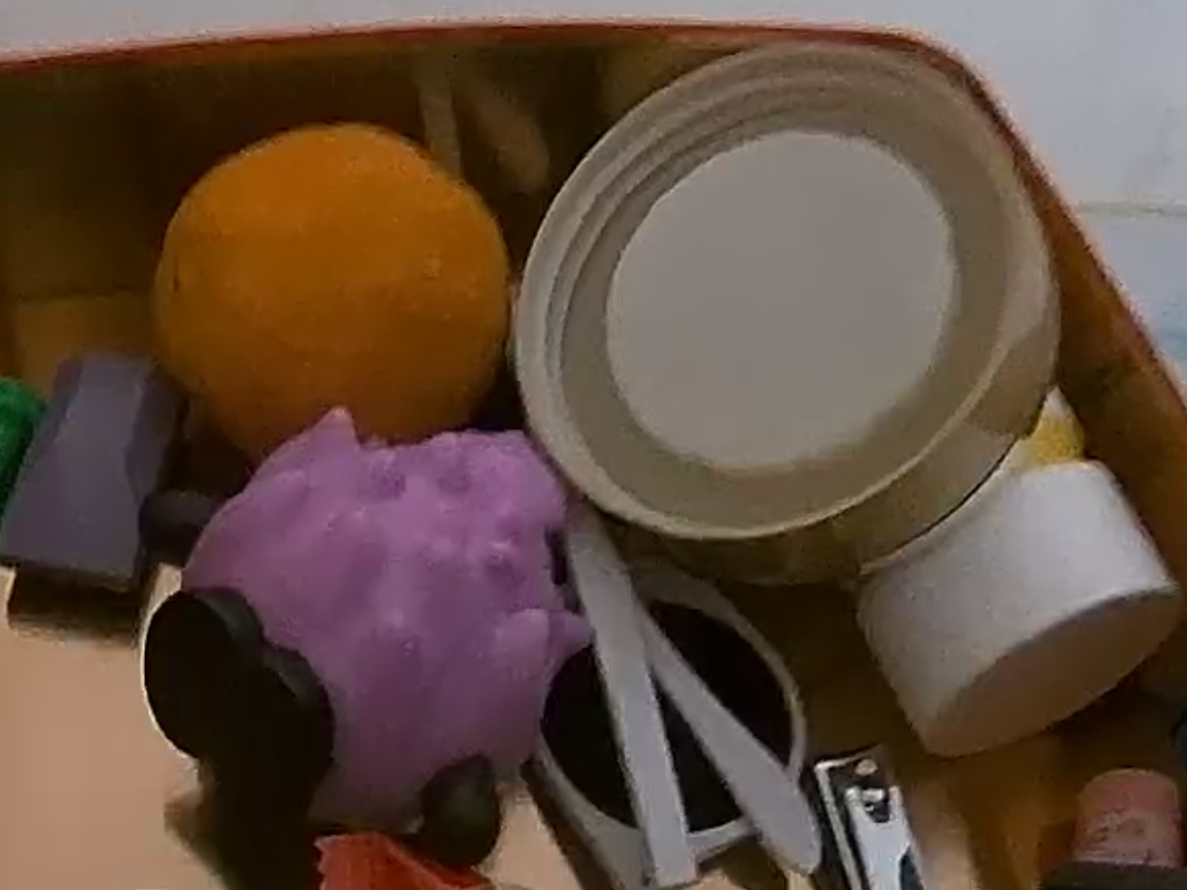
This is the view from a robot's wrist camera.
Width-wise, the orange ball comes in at 5 cm.
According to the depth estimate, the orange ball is 21 cm from the camera.
